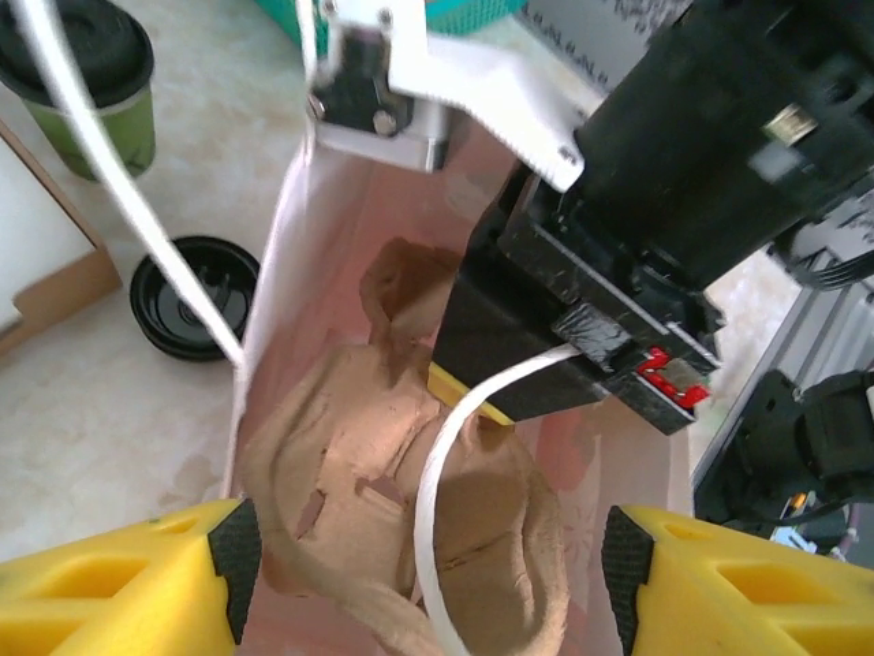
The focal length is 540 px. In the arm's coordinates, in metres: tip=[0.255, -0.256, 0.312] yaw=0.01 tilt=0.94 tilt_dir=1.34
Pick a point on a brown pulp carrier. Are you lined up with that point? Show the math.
Brown pulp carrier: pixel (343, 494)
Going straight down, the gripper lands at: (341, 557)
Gap right in the picture ≈ 0.000 m
Gap up in the picture ≈ 0.021 m
Picture right, in the arm's axes = (cos(yaw), sin(yaw)) = (cos(0.01), sin(0.01)) = (1.000, 0.010)
Picture up, in the arm's axes = (-sin(yaw), cos(yaw)) = (-0.010, 1.000)
Move = gap right × picture right + gap up × picture up = 0.000 × (1.000, 0.010) + 0.021 × (-0.010, 1.000) = (0.000, 0.021) m
Goal = tip + move = (0.255, -0.256) + (0.000, 0.021) = (0.255, -0.235) m
Length of the move = √(0.000² + 0.021²) = 0.021 m
Lined up (within 0.02 m)? 0.021 ≥ 0.02, so no
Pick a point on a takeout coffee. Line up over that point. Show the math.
Takeout coffee: pixel (116, 59)
Going straight down, the gripper lands at: (341, 557)
Gap right in the picture ≈ -0.145 m
Gap up in the picture ≈ 0.274 m
Picture right, in the arm's axes = (cos(yaw), sin(yaw)) = (cos(0.01), sin(0.01)) = (1.000, 0.010)
Picture up, in the arm's axes = (-sin(yaw), cos(yaw)) = (-0.010, 1.000)
Move = gap right × picture right + gap up × picture up = -0.145 × (1.000, 0.010) + 0.274 × (-0.010, 1.000) = (-0.148, 0.273) m
Goal = tip + move = (0.255, -0.256) + (-0.148, 0.273) = (0.107, 0.017) m
Length of the move = √((-0.148)² + 0.273²) = 0.311 m
Lined up before the move (within 0.02 m)? 0.311 ≥ 0.02, so no
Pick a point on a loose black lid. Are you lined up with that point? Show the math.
Loose black lid: pixel (226, 280)
Going straight down, the gripper lands at: (341, 557)
Gap right in the picture ≈ -0.070 m
Gap up in the picture ≈ 0.192 m
Picture right, in the arm's axes = (cos(yaw), sin(yaw)) = (cos(0.01), sin(0.01)) = (1.000, 0.010)
Picture up, in the arm's axes = (-sin(yaw), cos(yaw)) = (-0.010, 1.000)
Move = gap right × picture right + gap up × picture up = -0.070 × (1.000, 0.010) + 0.192 × (-0.010, 1.000) = (-0.072, 0.191) m
Goal = tip + move = (0.255, -0.256) + (-0.072, 0.191) = (0.183, -0.065) m
Length of the move = √((-0.072)² + 0.191²) = 0.204 m
Lined up (within 0.02 m)? 0.204 ≥ 0.02, so no
